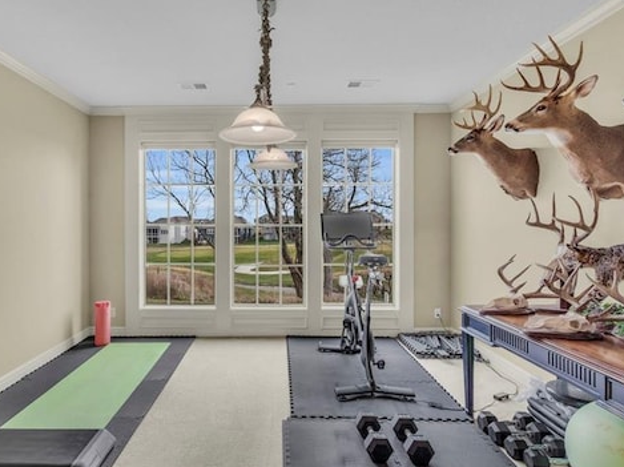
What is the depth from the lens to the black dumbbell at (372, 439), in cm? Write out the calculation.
Edges: (361, 414), (386, 463)
True span parallel to the image plane ≈ 33.0 cm
Apparent span = sqrt((386 - 361)^2 + (463 - 414)^2) = 55 px
Focal length ≈ 410 px
Depth = focal length * true span / apparent span = 410 * 33.0 / 55 = 246.0 cm
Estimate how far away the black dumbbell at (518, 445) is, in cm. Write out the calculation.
Edges: (505, 438), (527, 448)
True span parallel to the image plane ≈ 15.5 cm
Apparent span = sqrt((527 - 505)^2 + (448 - 438)^2) = 24 px
Depth = focal length * true span / apparent span = 410 * 15.5 / 24 = 264.8 cm
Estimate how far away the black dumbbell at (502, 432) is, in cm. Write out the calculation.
Edges: (487, 427), (504, 445)
True span parallel to the image plane ≈ 16.2 cm
Apparent span = sqrt((504 - 487)^2 + (445 - 427)^2) = 25 px
Depth = focal length * true span / apparent span = 410 * 16.2 / 25 = 265.7 cm
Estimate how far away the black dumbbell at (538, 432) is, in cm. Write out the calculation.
Edges: (527, 424), (542, 442)
True span parallel to the image plane ≈ 15.5 cm
Apparent span = sqrt((542 - 527)^2 + (442 - 424)^2) = 23 px
Depth = focal length * true span / apparent span = 410 * 15.5 / 23 = 276.3 cm
